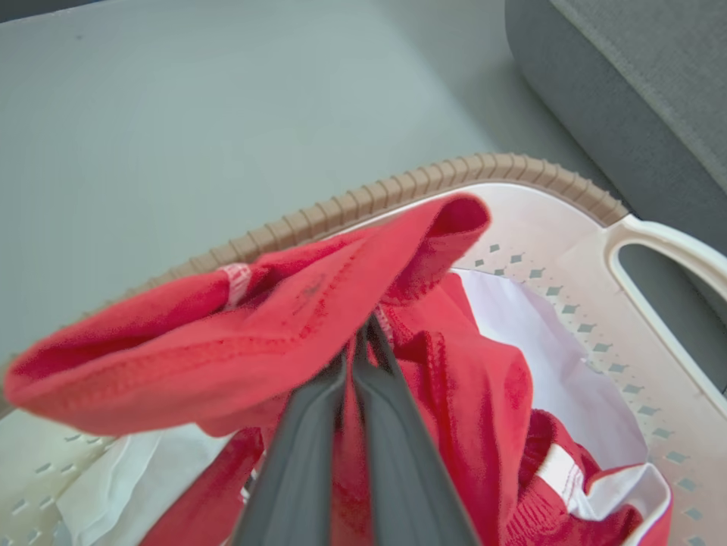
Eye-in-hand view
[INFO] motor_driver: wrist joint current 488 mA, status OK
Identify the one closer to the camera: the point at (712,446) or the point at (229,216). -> point at (712,446)
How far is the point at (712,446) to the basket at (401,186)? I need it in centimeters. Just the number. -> 18.2
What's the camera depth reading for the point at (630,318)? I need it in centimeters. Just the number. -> 17.9
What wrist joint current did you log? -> 488 mA
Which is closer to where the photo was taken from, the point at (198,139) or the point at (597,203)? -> point at (597,203)
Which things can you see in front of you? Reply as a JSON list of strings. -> ["red fabric", "white cloth", "white basket with a beige rim", "grey gripper fingers", "grey upholstered furniture", "grey floor"]
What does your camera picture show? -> My gripper is holding a piece of red fabric over a white laundry basket with a beige rim, which has more red and white cloth inside and stands on a grey floor.
